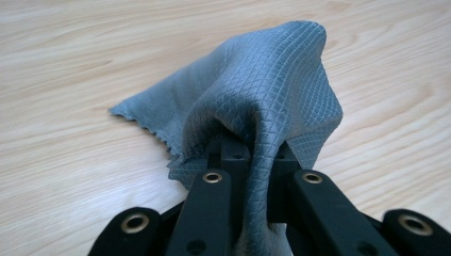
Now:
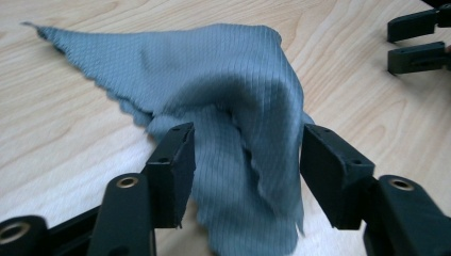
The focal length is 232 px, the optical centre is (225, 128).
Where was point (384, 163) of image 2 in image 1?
out of view
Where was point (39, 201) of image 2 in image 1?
[327, 162]
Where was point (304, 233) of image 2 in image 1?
out of view
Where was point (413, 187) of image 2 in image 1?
on the gripper
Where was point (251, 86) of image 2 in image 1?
moved
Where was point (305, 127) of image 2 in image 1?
on the gripper
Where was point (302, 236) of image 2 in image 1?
out of view
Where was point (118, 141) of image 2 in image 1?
[362, 136]
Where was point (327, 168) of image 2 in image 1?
on the gripper
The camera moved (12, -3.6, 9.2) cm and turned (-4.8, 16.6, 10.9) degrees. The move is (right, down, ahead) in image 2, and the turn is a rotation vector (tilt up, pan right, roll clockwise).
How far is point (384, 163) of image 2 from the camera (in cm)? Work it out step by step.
Same point in image 1: out of view, so can't triangulate
Estimated depth ≈ 16.8 cm
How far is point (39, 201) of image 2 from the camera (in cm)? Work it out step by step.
Same point in image 1: (327, 162)
Lens distortion: small
Without the rotation = (327, 162) rotated by (4.8, -16.6, -10.9) degrees = (256, 128)
Disparity in x = 256 − 39 = 217 px
Pixels from centre = 256 − 225 = 31 px
Depth = (focal length × move right − pixels from centre × move ahead) ÷ disparity = (232 × 12 − 31 × 9.2) ÷ 217 = (2784 − 285.2) ÷ 217 = 2498.8 ÷ 217 = 11.5 cm
